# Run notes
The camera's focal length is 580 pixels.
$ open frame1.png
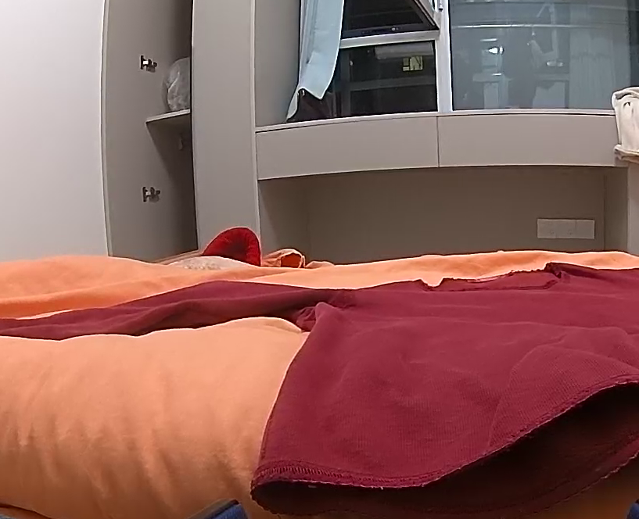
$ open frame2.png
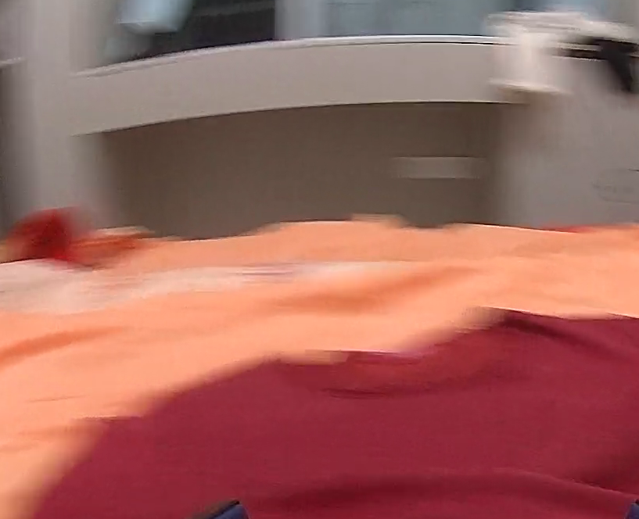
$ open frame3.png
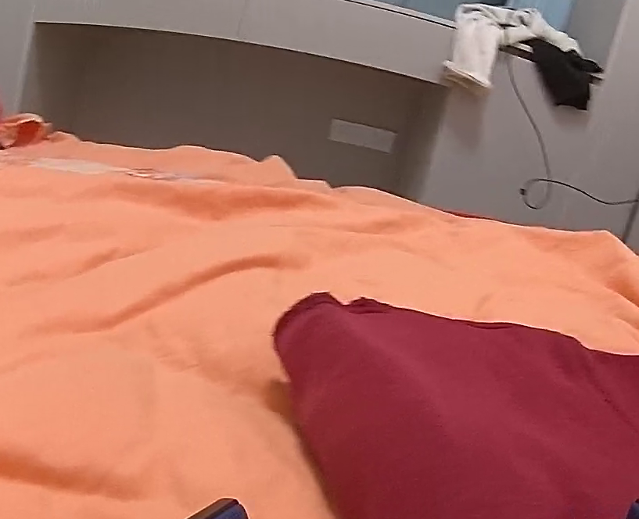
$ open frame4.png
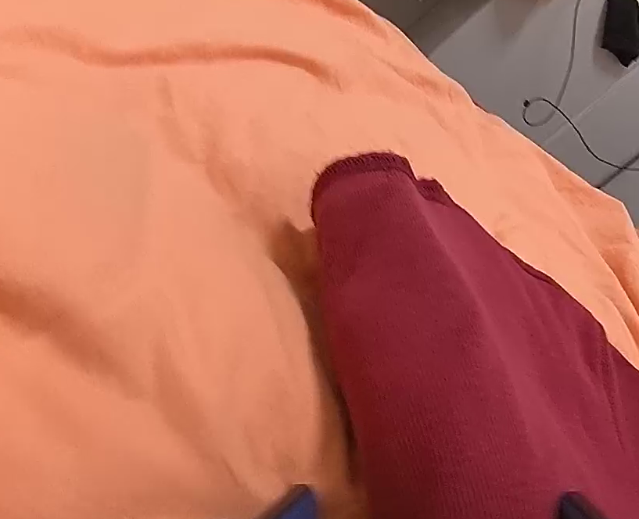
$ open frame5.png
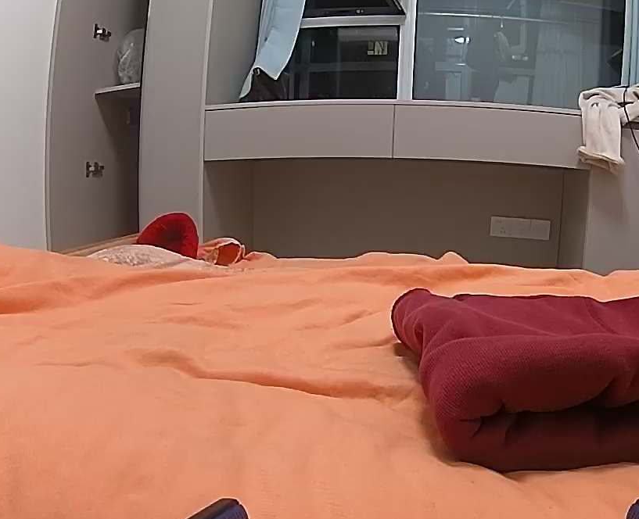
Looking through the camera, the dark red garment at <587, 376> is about 26.1 centimetres away.
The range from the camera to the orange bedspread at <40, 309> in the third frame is 31.4 centimetres.
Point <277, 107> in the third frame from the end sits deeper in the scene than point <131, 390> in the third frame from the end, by 199.9 centimetres.
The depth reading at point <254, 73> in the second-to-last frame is 29.2 centimetres.
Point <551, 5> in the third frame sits 204.3 centimetres from the camera.
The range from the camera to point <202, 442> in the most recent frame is 25.9 centimetres.
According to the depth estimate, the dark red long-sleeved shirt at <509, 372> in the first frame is 25.8 centimetres from the camera.
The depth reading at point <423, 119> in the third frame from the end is 201.4 centimetres.
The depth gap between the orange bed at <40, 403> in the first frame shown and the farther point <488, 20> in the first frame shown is 240.3 centimetres.
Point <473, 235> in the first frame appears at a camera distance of 254.9 centimetres.
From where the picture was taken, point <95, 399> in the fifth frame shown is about 29.9 centimetres away.
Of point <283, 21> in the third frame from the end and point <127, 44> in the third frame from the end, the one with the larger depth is point <127, 44> in the third frame from the end.
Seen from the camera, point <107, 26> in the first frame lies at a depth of 217.9 centimetres.
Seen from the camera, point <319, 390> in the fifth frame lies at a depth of 37.7 centimetres.
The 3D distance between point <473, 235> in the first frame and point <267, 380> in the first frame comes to 234.7 centimetres.
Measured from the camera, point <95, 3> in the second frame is 181.3 centimetres away.
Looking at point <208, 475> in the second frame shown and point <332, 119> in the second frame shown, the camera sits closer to point <208, 475> in the second frame shown.
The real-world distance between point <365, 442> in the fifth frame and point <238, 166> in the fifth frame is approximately 225.7 centimetres.
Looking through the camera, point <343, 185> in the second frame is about 231.7 centimetres away.
